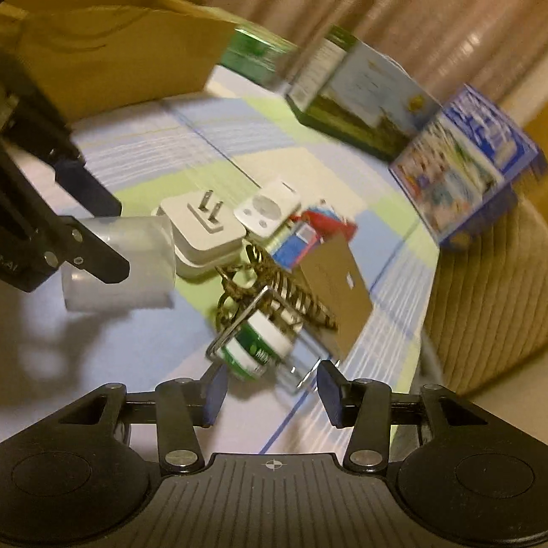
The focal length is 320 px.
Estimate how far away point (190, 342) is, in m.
0.18
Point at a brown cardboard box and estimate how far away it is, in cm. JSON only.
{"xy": [97, 56], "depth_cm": 20.6}
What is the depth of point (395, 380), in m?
0.26
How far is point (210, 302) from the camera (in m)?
0.20
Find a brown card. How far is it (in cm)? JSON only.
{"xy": [329, 269], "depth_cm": 24.5}
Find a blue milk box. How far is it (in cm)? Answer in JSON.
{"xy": [460, 170], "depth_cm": 48.7}
